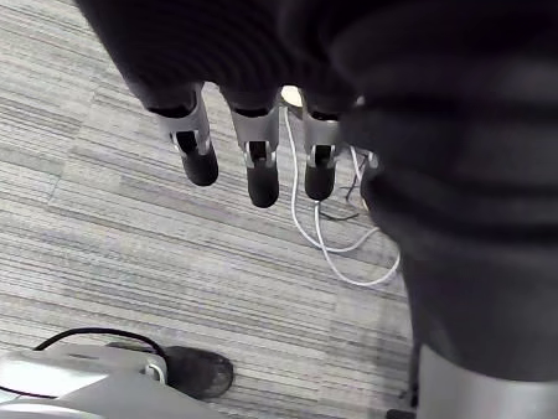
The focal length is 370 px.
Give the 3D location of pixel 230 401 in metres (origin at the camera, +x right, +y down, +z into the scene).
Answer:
(-0.075, 0.293, 0.551)

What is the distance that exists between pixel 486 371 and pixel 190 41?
83mm

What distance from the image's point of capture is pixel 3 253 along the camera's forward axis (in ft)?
1.824

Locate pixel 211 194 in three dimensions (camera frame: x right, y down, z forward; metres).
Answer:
(-0.113, -0.023, 0.644)

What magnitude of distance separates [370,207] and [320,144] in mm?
82

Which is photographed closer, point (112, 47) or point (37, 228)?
point (112, 47)

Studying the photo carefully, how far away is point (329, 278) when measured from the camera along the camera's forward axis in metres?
0.640

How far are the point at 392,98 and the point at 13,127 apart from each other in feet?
2.322

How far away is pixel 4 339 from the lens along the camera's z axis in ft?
1.711

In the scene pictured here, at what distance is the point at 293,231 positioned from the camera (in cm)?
65.3

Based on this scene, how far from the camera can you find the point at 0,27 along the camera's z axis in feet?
2.168

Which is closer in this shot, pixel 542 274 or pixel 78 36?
pixel 542 274

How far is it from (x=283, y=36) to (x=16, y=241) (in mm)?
630

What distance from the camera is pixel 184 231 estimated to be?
61.6cm

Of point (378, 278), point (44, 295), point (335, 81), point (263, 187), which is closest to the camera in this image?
point (335, 81)

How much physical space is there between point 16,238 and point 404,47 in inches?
25.61

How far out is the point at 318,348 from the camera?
59.9cm

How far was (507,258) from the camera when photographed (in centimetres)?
5.8

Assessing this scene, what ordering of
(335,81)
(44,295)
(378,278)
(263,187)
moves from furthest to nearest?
(378,278)
(44,295)
(263,187)
(335,81)

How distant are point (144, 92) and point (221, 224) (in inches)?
21.10

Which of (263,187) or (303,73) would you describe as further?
(263,187)

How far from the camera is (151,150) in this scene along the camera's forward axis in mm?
647

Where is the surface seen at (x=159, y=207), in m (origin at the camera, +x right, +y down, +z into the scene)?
(-0.191, 0.000, 0.620)
